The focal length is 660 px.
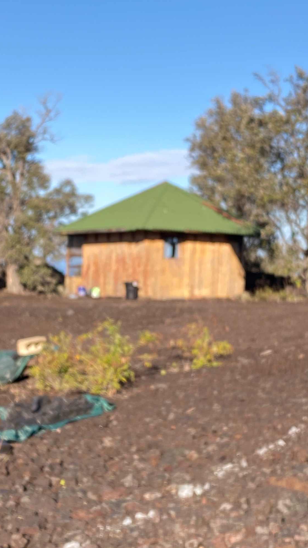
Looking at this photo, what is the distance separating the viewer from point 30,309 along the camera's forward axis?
18.0 metres

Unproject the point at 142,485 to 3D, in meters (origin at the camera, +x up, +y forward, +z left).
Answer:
(-1.45, 4.54, 0.08)

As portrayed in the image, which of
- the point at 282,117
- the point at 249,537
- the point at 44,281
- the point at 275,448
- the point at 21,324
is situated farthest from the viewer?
the point at 44,281

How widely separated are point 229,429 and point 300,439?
715mm

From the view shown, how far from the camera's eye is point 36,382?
7.75 metres

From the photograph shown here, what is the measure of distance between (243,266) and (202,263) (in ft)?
7.81

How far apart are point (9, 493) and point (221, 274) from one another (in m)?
20.9

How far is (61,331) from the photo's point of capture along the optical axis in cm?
1403

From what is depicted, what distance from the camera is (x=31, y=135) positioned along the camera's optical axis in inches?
1136

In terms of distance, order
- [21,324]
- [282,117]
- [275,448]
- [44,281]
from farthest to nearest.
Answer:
1. [44,281]
2. [282,117]
3. [21,324]
4. [275,448]

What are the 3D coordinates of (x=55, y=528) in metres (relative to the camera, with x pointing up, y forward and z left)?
(-1.50, 3.92, 0.58)

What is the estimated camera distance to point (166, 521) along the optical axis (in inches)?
155

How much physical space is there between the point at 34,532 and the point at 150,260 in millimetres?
20147

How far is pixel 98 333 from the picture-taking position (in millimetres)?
13283

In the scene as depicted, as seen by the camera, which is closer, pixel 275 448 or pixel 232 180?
pixel 275 448

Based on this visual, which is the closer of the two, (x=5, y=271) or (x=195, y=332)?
(x=195, y=332)

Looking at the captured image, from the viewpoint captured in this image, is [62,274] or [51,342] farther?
[62,274]

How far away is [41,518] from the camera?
4.05 meters

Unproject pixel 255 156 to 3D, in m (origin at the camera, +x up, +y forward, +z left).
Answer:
(4.23, 24.02, -3.68)

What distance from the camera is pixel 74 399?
6580 millimetres

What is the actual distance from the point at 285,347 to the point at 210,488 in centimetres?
508

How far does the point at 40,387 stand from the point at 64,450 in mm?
2268

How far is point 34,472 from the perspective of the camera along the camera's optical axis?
4821 mm
